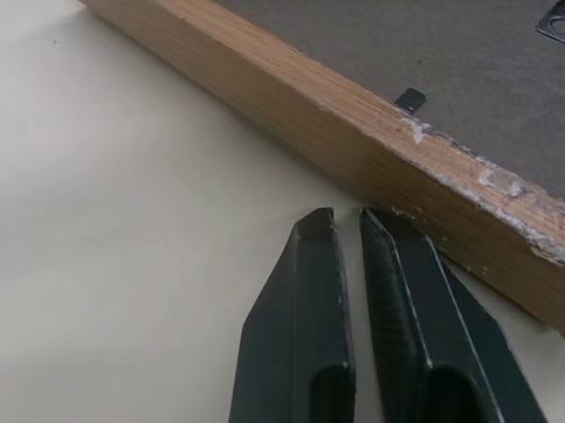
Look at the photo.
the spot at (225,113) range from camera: 4.9 inches
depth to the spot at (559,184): 3.3 inches
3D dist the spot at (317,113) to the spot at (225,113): 1.7 inches
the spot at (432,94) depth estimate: 3.8 inches
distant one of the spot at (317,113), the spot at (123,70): The spot at (123,70)
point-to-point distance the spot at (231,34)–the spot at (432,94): 1.8 inches
